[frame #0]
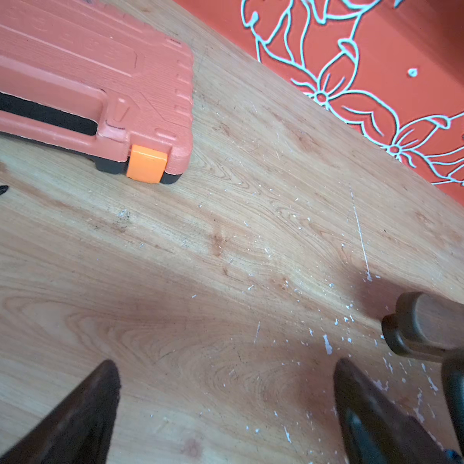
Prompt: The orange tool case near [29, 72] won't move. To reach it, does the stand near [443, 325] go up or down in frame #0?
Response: up

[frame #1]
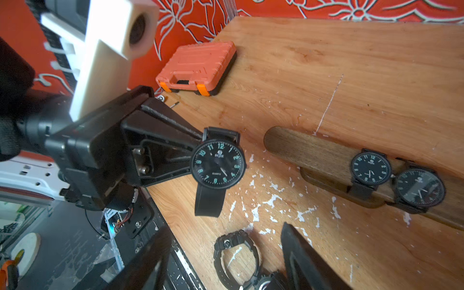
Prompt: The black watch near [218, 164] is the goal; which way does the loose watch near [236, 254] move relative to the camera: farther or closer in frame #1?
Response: closer

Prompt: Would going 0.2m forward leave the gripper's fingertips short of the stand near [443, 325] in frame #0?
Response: no

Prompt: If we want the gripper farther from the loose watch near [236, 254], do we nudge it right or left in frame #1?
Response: left

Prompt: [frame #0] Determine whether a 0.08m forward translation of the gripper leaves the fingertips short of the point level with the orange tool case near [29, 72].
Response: yes

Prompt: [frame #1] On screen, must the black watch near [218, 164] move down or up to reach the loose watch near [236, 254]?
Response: down

